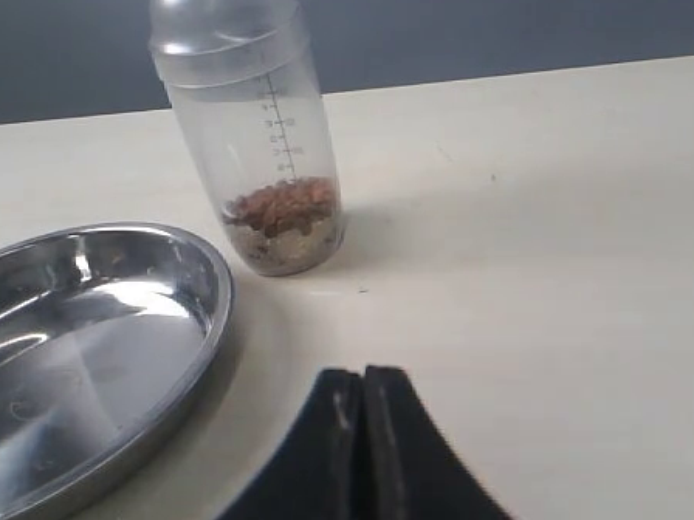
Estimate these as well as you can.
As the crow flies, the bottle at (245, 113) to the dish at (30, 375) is 18.1 centimetres.
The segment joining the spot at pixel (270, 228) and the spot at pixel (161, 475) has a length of 14.1 centimetres.
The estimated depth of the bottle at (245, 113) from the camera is 38.3 centimetres.
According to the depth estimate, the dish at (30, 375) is 41.7 centimetres from the camera.
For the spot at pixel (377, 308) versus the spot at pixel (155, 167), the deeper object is the spot at pixel (155, 167).
